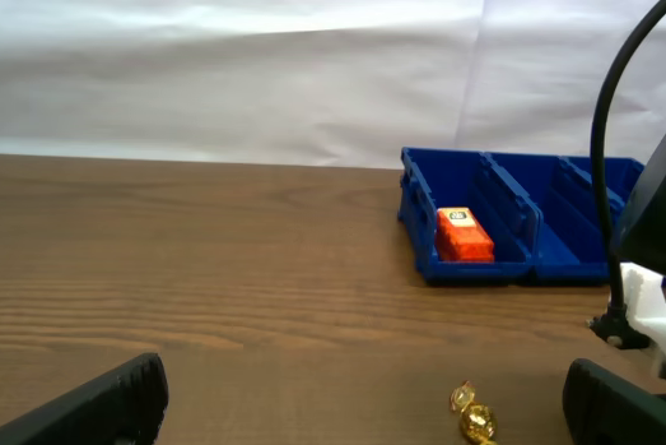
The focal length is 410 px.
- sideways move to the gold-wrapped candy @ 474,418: 68 mm right
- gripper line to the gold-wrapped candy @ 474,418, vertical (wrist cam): 153 mm down
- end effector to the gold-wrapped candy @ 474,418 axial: 117 mm
